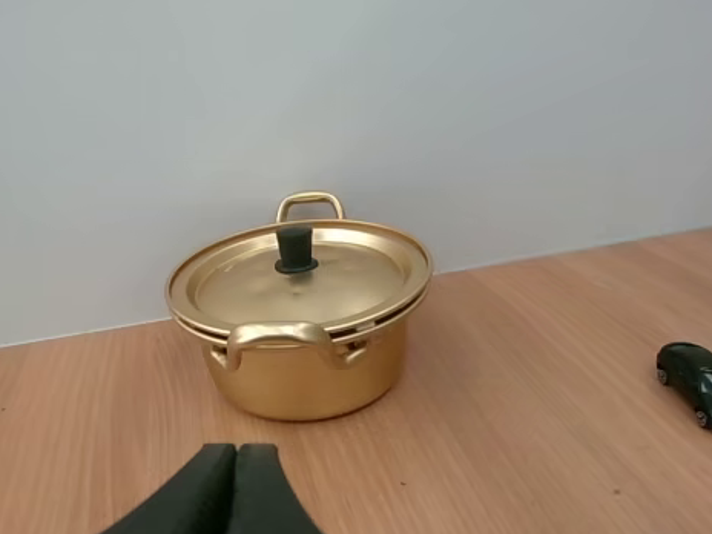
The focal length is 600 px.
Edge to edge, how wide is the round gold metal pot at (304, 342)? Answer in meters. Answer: 0.165 meters.
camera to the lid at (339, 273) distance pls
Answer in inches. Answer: 14.8 inches.
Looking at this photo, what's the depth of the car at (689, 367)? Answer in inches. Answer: 13.6 inches.
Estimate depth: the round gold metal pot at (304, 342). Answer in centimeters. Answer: 31.7 centimeters.
